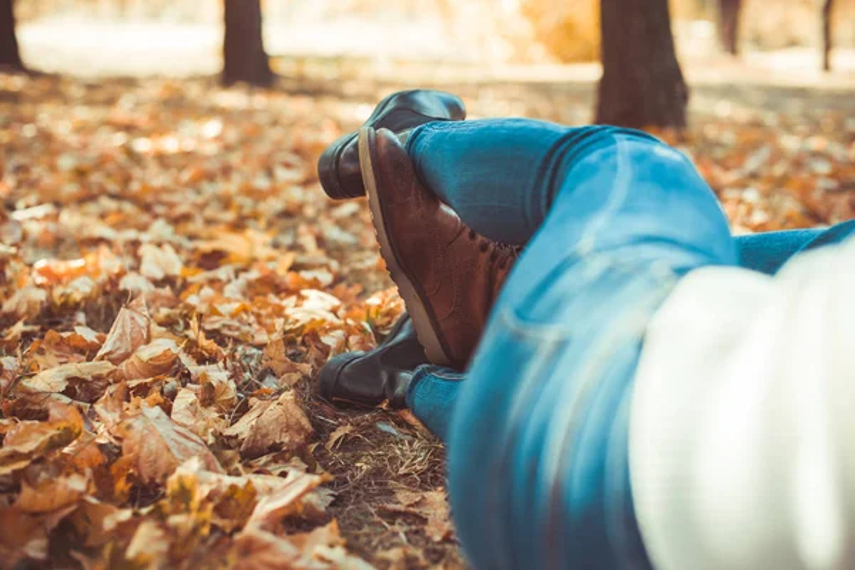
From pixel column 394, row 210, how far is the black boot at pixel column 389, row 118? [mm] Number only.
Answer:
132
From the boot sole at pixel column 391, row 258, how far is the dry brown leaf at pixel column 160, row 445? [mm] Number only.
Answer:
331
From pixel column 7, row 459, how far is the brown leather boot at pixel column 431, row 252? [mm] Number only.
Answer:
499
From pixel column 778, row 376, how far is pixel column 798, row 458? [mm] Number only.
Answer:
59
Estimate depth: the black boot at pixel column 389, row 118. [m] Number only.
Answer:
1.416
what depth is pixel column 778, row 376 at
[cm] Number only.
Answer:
88.3
